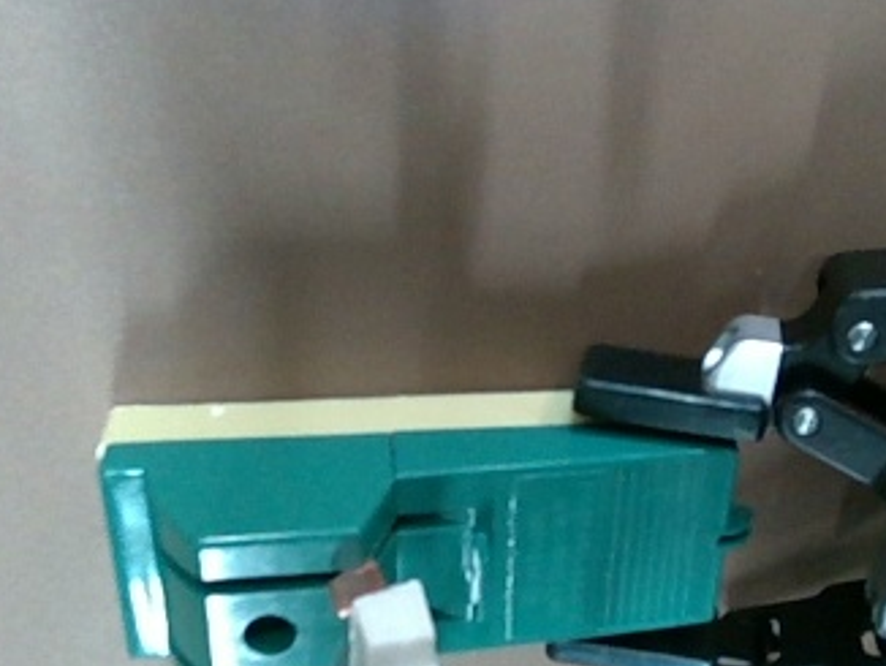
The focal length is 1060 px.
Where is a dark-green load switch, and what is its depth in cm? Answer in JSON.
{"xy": [544, 523], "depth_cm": 20.2}
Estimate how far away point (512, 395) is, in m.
0.214
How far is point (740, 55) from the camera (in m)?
0.194
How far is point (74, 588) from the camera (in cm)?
21.4
